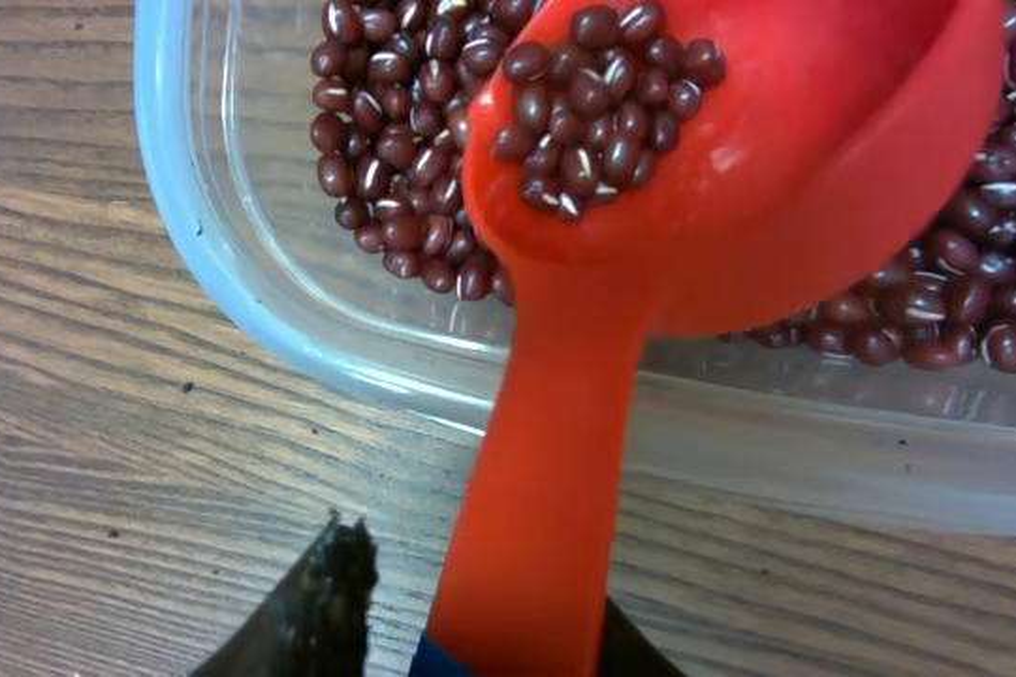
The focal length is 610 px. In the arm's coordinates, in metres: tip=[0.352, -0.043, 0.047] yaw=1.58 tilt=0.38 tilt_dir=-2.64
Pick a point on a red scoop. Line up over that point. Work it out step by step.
Red scoop: pixel (535, 469)
Spot straight below the gripper: (496, 458)
Error right in the picture: about 0.014 m
Error up in the picture: about 0.023 m
Picture right, in the arm's axes = (cos(yaw), sin(yaw)) = (cos(1.58), sin(1.58)) = (-0.009, 1.000)
Picture up, in the arm's axes = (-sin(yaw), cos(yaw)) = (-1.000, -0.009)
Move = error right * picture right + error up * picture up = 0.014 * (-0.009, 1.000) + 0.023 * (-1.000, -0.009) = (-0.023, 0.014) m
Goal = tip + move = (0.352, -0.043) + (-0.023, 0.014) = (0.329, -0.029) m
Distance to move = sqrt((-0.023)^2 + 0.014^2) = 0.027 m
Lined up to begin with (within 0.02 m)? 0.027 >= 0.02, so no
